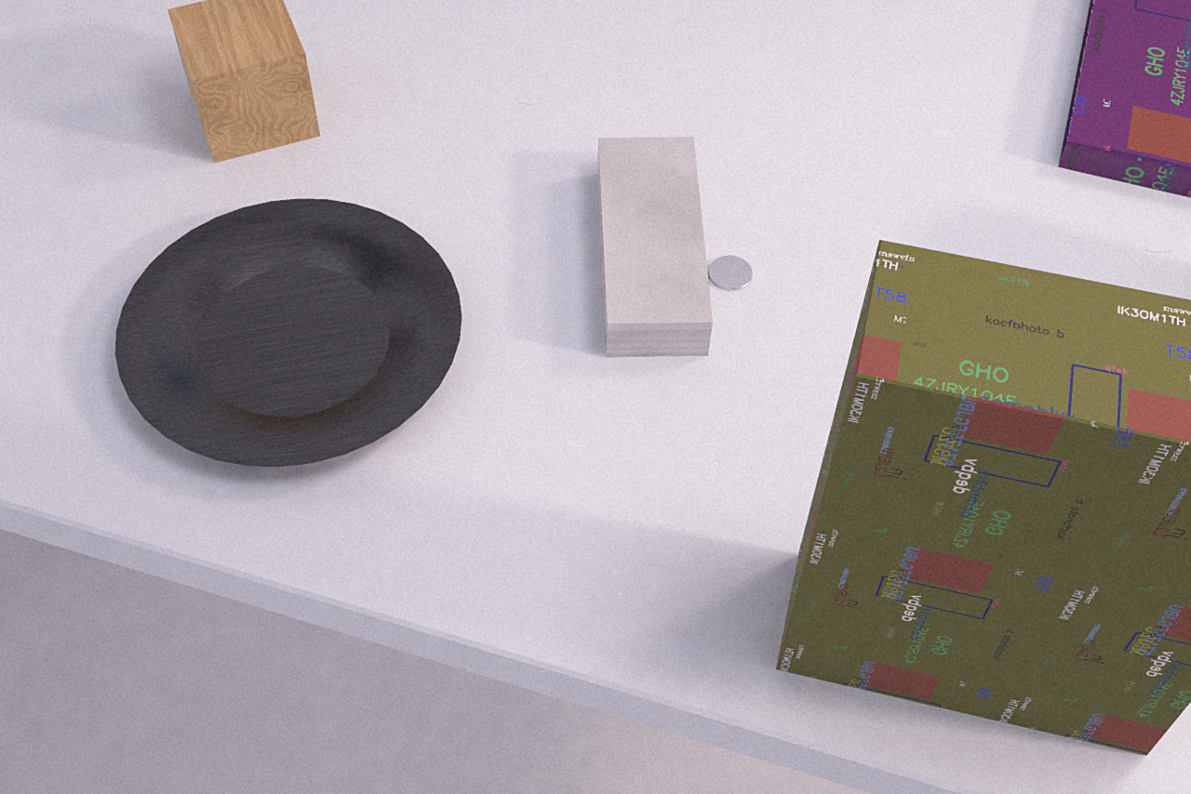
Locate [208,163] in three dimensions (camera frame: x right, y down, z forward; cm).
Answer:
(-20.9, -12.7, 80.1)

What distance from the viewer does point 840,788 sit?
139.1 centimetres

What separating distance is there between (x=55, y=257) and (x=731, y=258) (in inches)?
13.68

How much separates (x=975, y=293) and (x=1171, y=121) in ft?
1.296

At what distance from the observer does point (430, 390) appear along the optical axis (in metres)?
0.695

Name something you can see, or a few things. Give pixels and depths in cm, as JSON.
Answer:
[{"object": "plate", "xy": [288, 332], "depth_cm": 72.9}, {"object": "block", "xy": [652, 248], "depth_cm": 73.6}]

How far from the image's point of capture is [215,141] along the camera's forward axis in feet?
2.592

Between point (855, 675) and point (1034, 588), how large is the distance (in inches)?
4.30

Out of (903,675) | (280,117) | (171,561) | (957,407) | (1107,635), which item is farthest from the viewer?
(280,117)

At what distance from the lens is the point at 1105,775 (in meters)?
0.607

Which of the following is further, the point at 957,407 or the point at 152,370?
the point at 152,370

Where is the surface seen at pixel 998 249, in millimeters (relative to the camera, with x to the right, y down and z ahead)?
(211, -77, 775)

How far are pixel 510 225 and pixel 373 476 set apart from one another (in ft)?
0.551

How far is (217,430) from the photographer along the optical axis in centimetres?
68.5

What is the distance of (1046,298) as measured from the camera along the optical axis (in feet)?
1.575

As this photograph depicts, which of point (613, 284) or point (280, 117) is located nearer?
point (613, 284)

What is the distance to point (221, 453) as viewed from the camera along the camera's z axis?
673 millimetres

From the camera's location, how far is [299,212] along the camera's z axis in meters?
0.762
